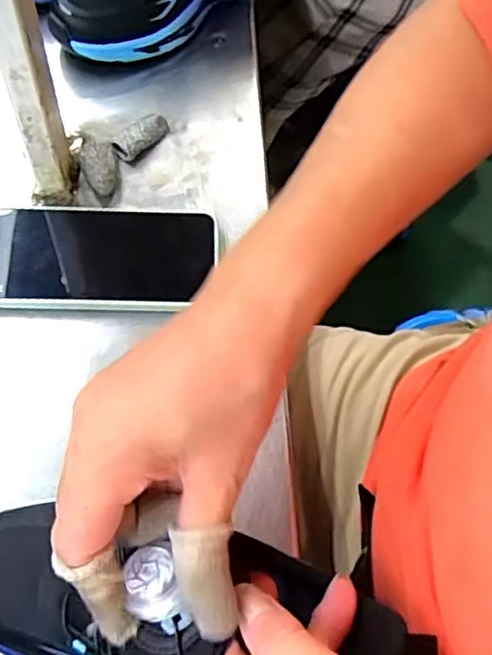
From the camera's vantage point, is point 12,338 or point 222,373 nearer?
point 222,373

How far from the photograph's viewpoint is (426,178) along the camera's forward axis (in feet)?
0.954

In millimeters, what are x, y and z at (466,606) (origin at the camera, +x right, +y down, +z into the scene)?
(82, 105, 248)

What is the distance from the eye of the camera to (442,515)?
27.5 cm

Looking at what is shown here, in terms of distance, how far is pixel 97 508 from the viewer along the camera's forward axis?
0.223m

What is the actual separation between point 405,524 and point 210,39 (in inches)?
16.76

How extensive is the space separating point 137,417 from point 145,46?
39.1 cm

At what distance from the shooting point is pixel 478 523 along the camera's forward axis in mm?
238

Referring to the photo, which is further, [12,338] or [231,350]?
[12,338]

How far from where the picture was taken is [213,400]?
228 millimetres

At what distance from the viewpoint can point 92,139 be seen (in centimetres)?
48.7

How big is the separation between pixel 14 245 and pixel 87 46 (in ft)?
0.597

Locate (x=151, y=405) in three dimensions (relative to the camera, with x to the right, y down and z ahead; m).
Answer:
(-0.034, 0.028, 0.224)

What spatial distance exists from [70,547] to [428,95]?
0.753 ft

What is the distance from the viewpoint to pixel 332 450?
16.94 inches

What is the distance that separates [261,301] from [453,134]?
12.3cm

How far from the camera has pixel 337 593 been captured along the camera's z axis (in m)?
0.267

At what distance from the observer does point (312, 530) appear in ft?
1.354

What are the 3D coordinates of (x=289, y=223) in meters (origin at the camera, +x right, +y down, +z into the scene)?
(0.016, -0.039, 0.251)

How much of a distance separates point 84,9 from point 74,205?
0.159m
